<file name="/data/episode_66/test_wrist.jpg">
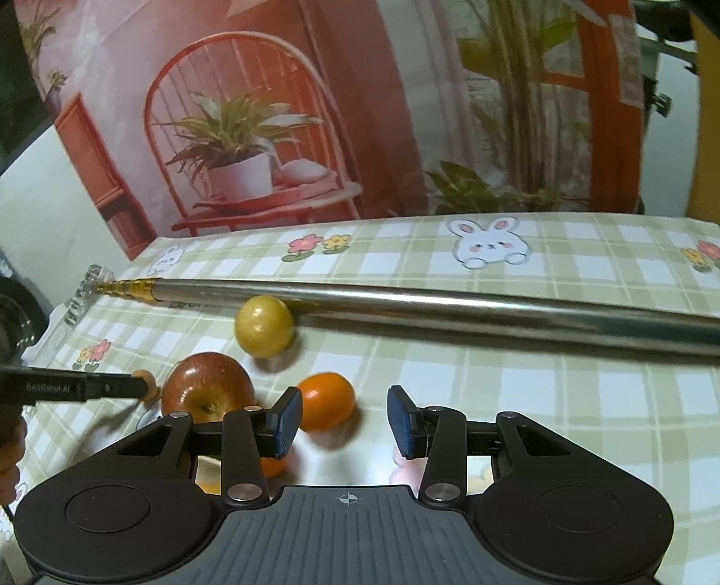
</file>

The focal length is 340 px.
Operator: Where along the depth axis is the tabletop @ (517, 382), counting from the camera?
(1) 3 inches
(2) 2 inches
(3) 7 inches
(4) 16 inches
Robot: (3) 7 inches
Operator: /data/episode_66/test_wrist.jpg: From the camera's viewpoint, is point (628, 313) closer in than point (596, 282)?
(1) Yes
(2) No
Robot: (1) Yes
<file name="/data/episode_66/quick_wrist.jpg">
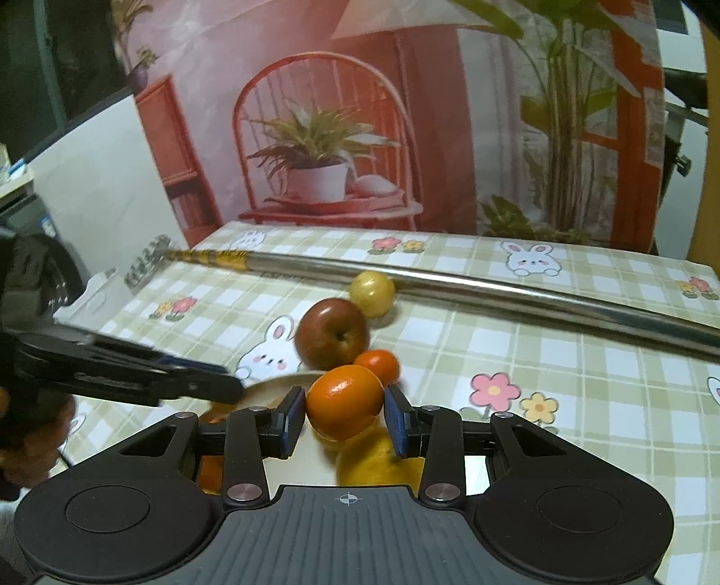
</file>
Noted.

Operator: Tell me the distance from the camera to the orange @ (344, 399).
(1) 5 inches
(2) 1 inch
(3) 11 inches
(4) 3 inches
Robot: (1) 5 inches
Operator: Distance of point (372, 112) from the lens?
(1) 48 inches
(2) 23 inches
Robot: (2) 23 inches
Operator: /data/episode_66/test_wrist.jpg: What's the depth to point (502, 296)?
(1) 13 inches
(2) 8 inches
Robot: (2) 8 inches
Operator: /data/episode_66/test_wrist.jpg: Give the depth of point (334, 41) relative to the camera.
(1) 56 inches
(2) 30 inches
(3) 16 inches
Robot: (3) 16 inches
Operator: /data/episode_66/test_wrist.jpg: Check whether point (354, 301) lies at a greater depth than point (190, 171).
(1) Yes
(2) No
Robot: (2) No
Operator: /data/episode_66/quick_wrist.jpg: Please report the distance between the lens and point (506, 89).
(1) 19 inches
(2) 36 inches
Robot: (1) 19 inches
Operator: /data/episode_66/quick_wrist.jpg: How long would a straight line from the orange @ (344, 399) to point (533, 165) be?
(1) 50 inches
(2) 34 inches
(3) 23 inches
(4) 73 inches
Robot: (3) 23 inches
